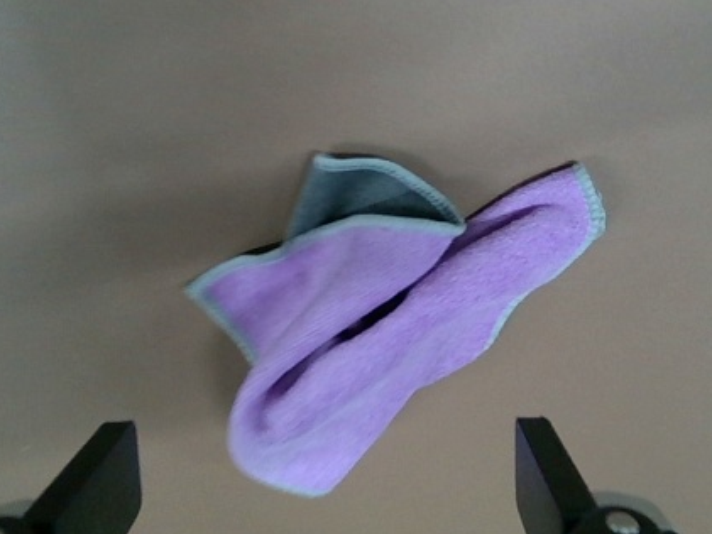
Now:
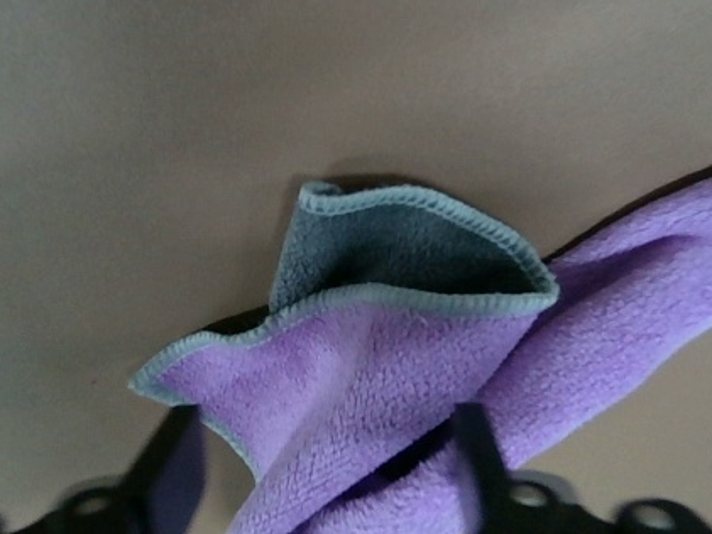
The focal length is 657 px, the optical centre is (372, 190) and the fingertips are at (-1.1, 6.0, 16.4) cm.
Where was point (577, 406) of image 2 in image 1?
[472, 293]
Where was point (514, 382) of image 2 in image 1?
[436, 277]
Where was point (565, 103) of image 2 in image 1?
[475, 116]
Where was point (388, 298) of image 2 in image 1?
[363, 221]
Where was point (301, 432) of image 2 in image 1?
[301, 312]
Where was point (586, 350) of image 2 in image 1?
[479, 261]
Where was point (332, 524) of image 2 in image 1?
[320, 360]
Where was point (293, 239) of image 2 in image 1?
[307, 186]
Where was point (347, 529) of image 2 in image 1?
[329, 362]
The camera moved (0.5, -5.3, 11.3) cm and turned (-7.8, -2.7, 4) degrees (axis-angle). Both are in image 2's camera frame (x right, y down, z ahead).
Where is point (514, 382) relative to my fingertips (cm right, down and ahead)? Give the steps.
Match in image 1: (436, 277)
Lens distortion: small
Without the rotation = (436, 277) rotated by (7.8, 2.7, -4) degrees = (470, 182)
Disparity in y = 182 - 382 = -200 px
Pixels from centre = 182 - 190 = -8 px
Depth = (focal length * move down - pixels from centre * move ahead) / disparity = (657 * (-5.3) - (-8) * 11.3) / (-200) = (-3482.1 - (-90.4)) / (-200) = -3391.7 / (-200) = 17.0 cm
Right of the camera = (x - centre x) * depth / focal length = (514 - 372) * 17.0 / 657 = 3.7 cm
Down from the camera = (y - centre y) * depth / focal length = (382 - 190) * 17.0 / 657 = 5.0 cm
Offset = (right, down, depth) - fingertips = (3.7, 5.0, 17.0) - (-1.1, 6.0, 16.4) = (4.8, -1.0, 0.6) cm
Would closing now pinch that exact spot? maybe
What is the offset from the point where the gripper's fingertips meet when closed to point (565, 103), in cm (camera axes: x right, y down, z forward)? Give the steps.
Match in image 1: (475, 116)
Lens distortion: small
Without the rotation = (475, 116) rotated by (7.8, 2.7, -4) degrees = (501, 14)
Disparity in y = 14 - 103 = -89 px
Pixels from centre = 14 - 190 = -176 px
Depth = (focal length * move down - pixels from centre * move ahead) / disparity = (657 * (-5.3) - (-176) * 11.3) / (-89) = (-3482.1 - (-1988.8)) / (-89) = -1493.3 / (-89) = 16.8 cm
Right of the camera = (x - centre x) * depth / focal length = (565 - 372) * 16.8 / 657 = 4.9 cm
Down from the camera = (y - centre y) * depth / focal length = (103 - 190) * 16.8 / 657 = -2.2 cm
Offset = (right, down, depth) - fingertips = (4.9, -2.2, 16.8) - (-1.1, 6.0, 16.4) = (6.0, -8.2, 0.4) cm
Would closing now pinch that exact spot? no
